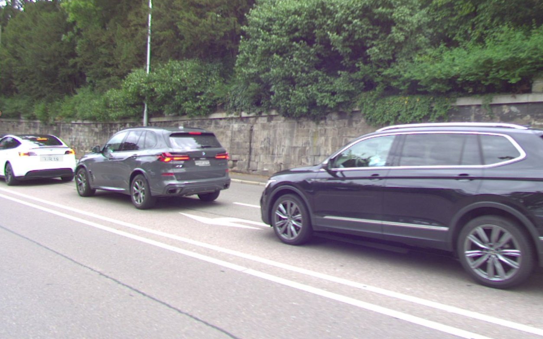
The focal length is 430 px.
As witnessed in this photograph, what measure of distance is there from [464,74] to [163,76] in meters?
13.2

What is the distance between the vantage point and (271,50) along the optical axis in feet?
47.9

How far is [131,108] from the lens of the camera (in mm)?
23662

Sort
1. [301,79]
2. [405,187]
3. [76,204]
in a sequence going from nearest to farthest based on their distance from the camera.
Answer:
1. [405,187]
2. [76,204]
3. [301,79]

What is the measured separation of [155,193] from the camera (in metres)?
9.02

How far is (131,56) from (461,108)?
18.1 meters

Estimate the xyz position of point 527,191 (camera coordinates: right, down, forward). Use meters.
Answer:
(2.47, 0.21, 4.06)

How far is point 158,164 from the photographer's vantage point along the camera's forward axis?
29.5ft

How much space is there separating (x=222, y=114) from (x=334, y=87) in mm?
5980

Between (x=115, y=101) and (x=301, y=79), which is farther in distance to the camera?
(x=115, y=101)

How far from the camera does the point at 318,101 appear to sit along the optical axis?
1362 cm

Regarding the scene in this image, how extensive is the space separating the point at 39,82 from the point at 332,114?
88.8 ft

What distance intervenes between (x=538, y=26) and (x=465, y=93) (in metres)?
2.65

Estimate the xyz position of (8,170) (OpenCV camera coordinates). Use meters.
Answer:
(-8.25, -0.01, 14.23)

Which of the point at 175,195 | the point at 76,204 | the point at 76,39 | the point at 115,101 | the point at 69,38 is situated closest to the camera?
the point at 175,195

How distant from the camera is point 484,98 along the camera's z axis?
1044cm

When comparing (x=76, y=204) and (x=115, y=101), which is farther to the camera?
(x=115, y=101)

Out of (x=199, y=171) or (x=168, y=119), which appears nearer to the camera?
(x=199, y=171)

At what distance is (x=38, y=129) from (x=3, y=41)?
9.33 metres

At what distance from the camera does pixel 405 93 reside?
11.9 m

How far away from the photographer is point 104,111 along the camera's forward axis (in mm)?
25435

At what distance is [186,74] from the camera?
1886cm

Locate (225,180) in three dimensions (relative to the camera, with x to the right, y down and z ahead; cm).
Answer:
(-101, 24, 973)
